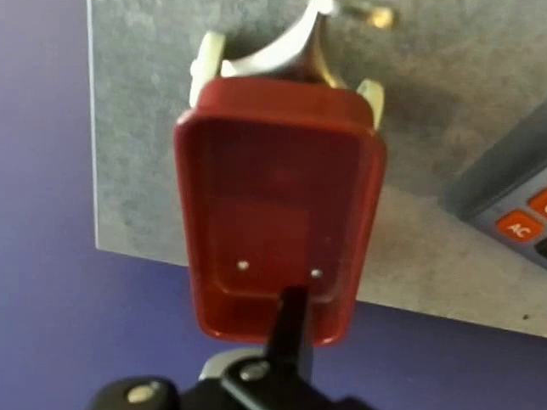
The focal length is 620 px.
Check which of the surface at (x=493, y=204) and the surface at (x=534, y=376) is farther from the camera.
surface at (x=534, y=376)

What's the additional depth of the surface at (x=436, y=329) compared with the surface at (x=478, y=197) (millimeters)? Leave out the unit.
65

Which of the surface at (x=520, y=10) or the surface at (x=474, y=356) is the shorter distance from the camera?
surface at (x=520, y=10)

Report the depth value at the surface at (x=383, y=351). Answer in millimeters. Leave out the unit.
279

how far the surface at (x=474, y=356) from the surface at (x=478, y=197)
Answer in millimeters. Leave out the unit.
104

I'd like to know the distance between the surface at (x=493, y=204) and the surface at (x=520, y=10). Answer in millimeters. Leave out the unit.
61

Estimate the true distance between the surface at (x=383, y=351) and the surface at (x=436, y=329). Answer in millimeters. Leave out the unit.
27

